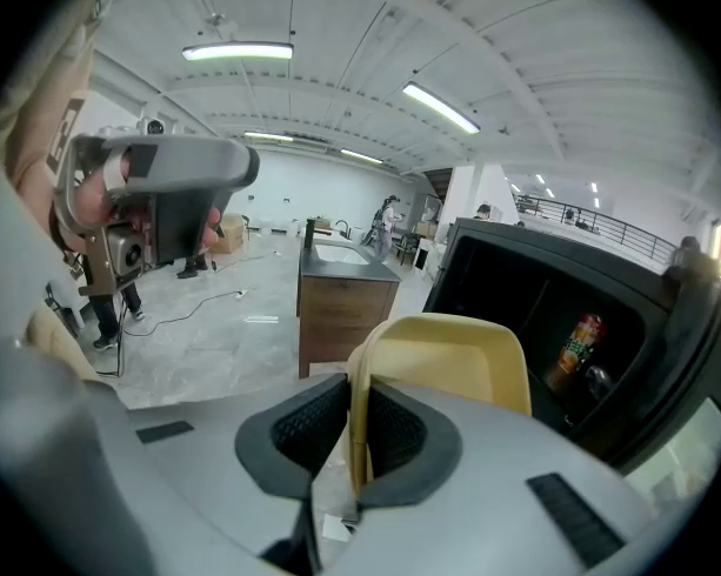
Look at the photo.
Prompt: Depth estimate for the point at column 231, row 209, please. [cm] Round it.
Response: It's 453 cm away.

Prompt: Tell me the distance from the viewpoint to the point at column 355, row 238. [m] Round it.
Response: Around 5.42 m.

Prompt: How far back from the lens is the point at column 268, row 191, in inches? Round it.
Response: Looks like 183 in.

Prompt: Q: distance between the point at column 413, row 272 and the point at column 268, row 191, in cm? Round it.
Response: My estimate is 482 cm.

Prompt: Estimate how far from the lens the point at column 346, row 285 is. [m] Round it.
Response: About 0.79 m.

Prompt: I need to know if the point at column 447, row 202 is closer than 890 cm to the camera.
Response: Yes

